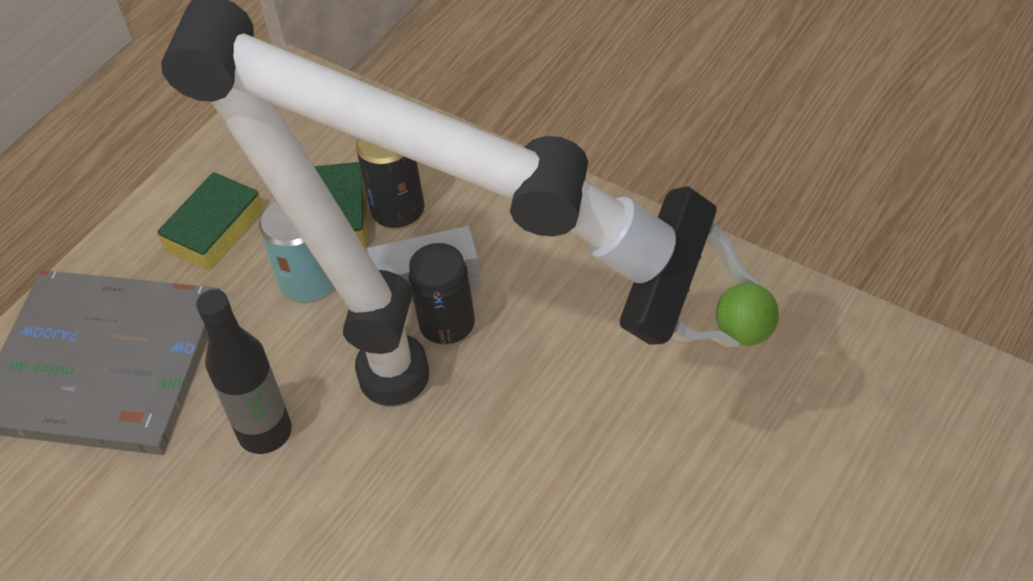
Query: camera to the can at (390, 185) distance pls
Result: 1.55 m
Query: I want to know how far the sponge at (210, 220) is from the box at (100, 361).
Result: 0.21 m
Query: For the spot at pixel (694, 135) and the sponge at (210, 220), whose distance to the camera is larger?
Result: The spot at pixel (694, 135)
